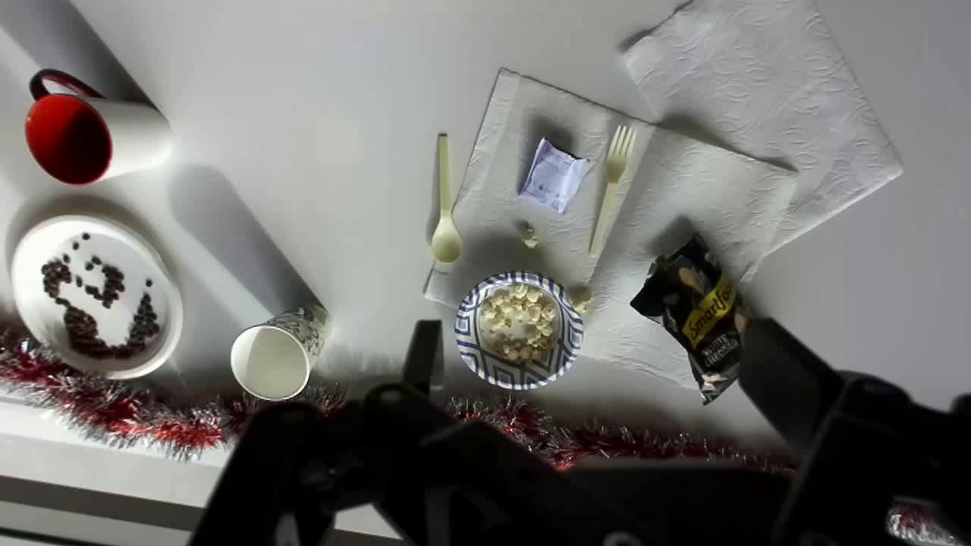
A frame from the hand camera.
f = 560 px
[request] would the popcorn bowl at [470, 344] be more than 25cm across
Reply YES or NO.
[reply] NO
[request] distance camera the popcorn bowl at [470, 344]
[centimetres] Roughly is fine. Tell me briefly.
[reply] Maybe 66cm.
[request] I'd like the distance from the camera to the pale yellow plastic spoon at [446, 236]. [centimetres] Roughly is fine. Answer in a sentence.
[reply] It's 66cm away.
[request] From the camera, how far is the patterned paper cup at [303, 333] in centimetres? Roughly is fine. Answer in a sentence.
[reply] That's 62cm.
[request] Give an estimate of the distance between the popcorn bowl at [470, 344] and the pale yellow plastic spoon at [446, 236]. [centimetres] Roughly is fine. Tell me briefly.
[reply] 13cm
